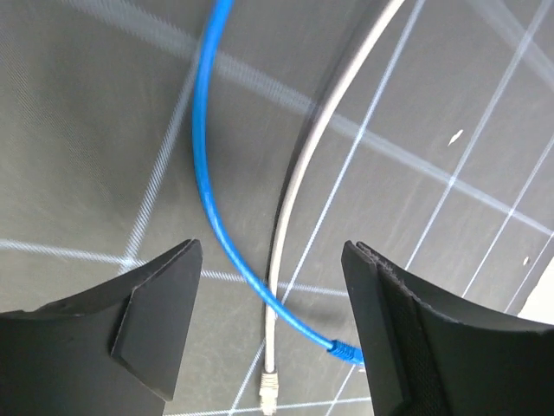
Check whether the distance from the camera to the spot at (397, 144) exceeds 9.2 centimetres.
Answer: yes
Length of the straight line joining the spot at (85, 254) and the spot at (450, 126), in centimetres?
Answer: about 24.5 centimetres
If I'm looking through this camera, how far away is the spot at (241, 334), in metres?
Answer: about 0.226 metres
